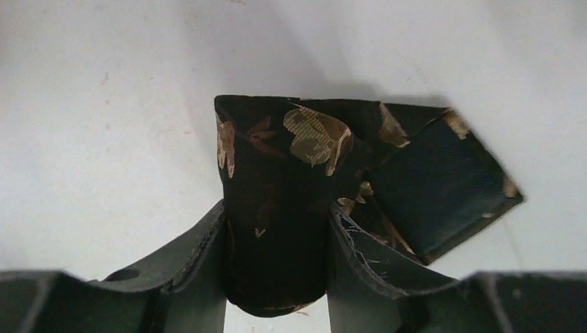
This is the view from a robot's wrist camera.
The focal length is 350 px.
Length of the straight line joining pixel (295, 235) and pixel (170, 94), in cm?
The actual distance between pixel (295, 235) and pixel (170, 94) is close to 13.7 centimetres.
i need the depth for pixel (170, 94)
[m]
The camera is separated from pixel (170, 94) by 0.210 metres.
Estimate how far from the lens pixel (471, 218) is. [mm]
From the lens, pixel (471, 218) is about 174 millimetres away.
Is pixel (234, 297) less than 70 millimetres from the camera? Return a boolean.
false
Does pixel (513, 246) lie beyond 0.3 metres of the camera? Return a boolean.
false
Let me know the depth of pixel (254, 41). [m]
Pixel (254, 41) lies at roughly 0.195 metres from the camera.
